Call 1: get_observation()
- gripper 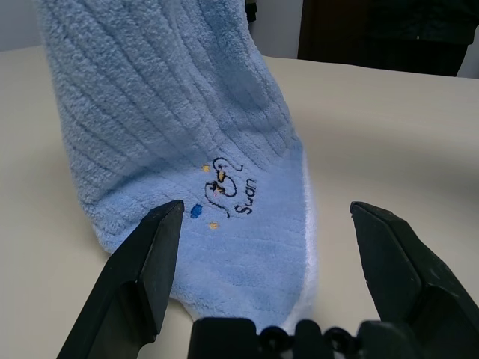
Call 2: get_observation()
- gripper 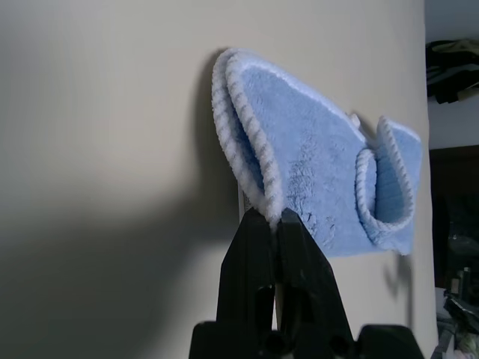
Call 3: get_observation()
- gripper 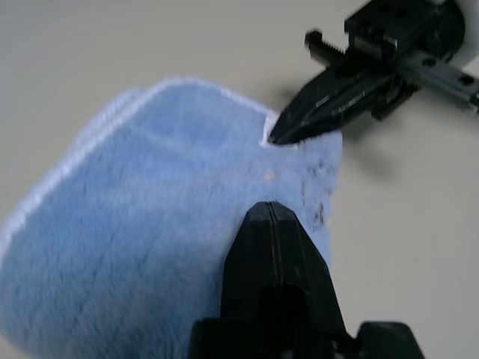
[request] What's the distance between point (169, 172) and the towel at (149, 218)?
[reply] 2.9cm
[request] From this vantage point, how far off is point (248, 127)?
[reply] 18.3cm
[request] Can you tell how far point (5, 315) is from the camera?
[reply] 11.1cm
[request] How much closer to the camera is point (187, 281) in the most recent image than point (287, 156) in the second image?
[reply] 4.4cm
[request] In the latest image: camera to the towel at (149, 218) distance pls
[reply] 13.7cm
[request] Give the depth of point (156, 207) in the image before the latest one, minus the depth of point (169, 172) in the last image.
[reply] -3.3cm
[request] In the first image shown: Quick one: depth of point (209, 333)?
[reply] 6.0cm
